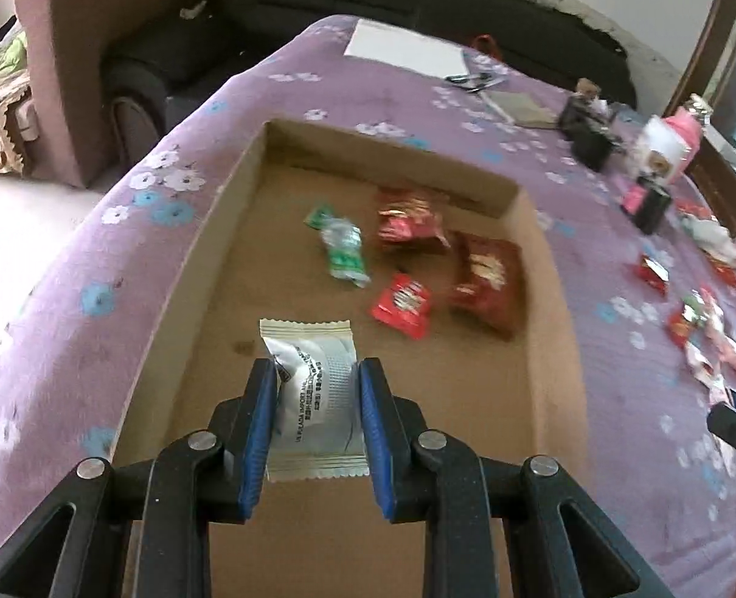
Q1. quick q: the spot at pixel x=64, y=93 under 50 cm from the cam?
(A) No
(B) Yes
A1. (A)

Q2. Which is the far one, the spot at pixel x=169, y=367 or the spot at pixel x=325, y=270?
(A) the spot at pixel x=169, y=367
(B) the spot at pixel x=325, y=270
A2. (B)

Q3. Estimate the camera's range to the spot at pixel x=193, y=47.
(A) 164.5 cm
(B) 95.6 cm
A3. (B)

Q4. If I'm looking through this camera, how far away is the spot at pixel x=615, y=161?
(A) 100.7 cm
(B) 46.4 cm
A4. (B)

